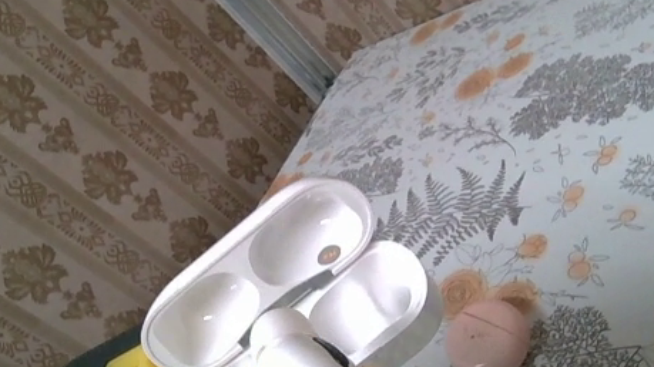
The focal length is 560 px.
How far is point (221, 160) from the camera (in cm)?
77.5
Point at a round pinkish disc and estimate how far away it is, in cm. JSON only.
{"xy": [488, 337], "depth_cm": 31.0}
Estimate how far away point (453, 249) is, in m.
0.405
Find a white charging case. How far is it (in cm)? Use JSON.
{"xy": [376, 312], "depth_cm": 12.1}
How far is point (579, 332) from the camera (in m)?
0.296
